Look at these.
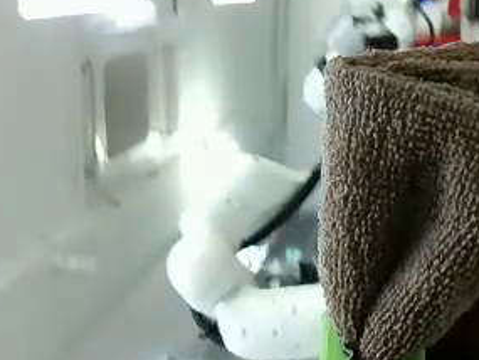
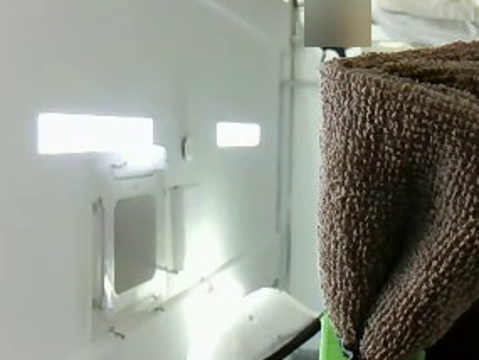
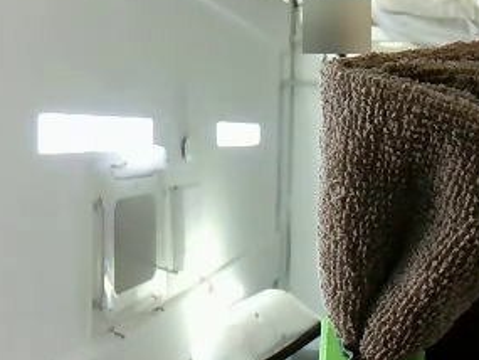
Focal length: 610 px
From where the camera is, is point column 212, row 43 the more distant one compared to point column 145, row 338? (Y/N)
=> Y.
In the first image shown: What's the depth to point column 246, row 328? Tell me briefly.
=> Approximately 0.88 metres.
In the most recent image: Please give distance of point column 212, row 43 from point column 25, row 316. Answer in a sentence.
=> That's roughly 2.58 metres.
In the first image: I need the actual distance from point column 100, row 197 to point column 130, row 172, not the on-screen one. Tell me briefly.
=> Close to 0.32 metres.
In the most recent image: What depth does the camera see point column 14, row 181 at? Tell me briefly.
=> About 2.42 metres.
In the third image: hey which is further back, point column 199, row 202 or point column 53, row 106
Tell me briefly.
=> Point column 199, row 202, I'd say.
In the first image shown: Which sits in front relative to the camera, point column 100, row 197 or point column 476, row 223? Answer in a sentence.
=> That would be point column 476, row 223.
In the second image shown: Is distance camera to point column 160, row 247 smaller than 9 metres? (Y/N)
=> Y.
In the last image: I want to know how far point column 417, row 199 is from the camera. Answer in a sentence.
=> It's 0.11 metres away.
